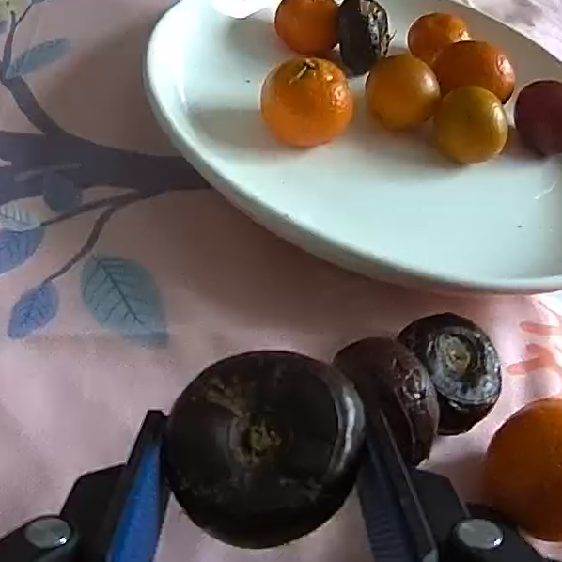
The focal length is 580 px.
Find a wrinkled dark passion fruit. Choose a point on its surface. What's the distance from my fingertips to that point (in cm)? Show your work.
Where the fingertips would meet: pixel (260, 427), depth ≈ 13.1 cm
Wrinkled dark passion fruit: pixel (263, 437), depth ≈ 10.0 cm
Forward = object depth - fingertip depth = 10.0 - 13.1 = -3.1 cm
Right of the fingertips ≈ 0.1 cm
Down from the fingertips ≈ -0.6 cm
Total distance = √(forward² + right² + down²) = √((-3.1)² + 0.1² + (-0.6)²) = 3.2 cm
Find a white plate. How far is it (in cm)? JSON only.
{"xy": [373, 199], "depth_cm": 23.9}
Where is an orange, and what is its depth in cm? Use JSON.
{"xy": [551, 462], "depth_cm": 14.0}
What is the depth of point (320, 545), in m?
0.154
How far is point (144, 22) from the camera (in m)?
0.319
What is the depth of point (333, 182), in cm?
24.3
